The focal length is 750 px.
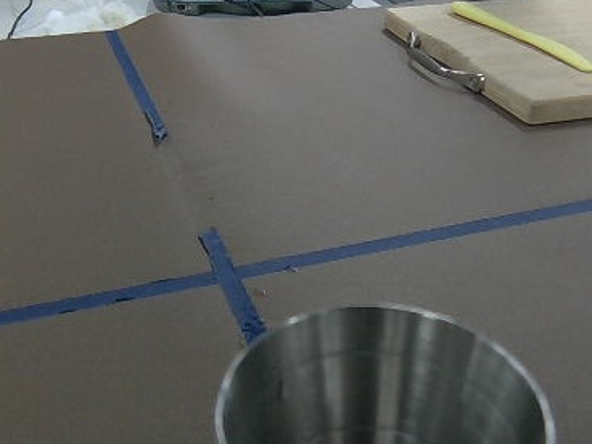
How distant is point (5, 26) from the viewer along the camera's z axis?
1037mm

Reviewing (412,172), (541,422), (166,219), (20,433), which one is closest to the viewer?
(541,422)

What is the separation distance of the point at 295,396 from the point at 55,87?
46.8 centimetres

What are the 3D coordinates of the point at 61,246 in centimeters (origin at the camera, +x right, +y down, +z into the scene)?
(-11.3, 1.2, 36.2)

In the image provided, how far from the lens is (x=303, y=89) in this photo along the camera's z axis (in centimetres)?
55.0

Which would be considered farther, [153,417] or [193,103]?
[193,103]

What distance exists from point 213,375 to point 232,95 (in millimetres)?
292

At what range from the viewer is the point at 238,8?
107.4cm

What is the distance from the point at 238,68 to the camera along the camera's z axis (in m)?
0.587

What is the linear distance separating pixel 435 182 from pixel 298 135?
10.1cm

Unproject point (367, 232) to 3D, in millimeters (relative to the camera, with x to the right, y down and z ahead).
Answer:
(36, 5, 376)

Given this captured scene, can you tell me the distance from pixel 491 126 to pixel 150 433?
12.78 inches

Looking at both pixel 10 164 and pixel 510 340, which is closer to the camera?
pixel 510 340

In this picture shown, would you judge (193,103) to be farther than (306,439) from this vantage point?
Yes

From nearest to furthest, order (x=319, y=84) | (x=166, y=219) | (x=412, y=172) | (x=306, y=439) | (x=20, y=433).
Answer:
1. (x=306, y=439)
2. (x=20, y=433)
3. (x=166, y=219)
4. (x=412, y=172)
5. (x=319, y=84)

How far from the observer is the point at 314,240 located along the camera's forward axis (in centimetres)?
37.0

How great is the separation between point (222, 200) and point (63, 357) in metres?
0.139

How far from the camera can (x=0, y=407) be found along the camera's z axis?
27.0 centimetres

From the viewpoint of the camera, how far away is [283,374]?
132 mm

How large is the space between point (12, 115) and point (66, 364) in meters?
0.268

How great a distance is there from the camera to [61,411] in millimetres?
269

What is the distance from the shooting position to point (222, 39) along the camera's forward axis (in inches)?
25.72

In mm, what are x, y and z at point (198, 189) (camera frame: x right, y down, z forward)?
(-54, -18, 415)
